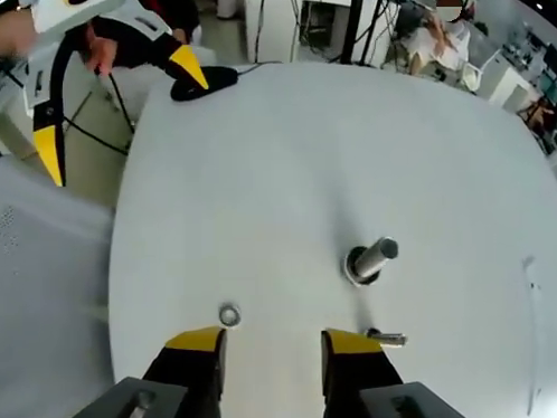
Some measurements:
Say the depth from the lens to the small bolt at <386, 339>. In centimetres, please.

Around 14.5 cm.

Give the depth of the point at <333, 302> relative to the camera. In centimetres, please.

Around 19.7 cm.

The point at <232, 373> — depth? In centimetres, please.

Around 16.3 cm.

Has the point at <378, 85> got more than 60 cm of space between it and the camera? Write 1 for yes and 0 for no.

0

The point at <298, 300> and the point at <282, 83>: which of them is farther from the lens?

The point at <282, 83>.

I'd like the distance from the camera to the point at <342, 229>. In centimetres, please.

Around 23.2 cm.

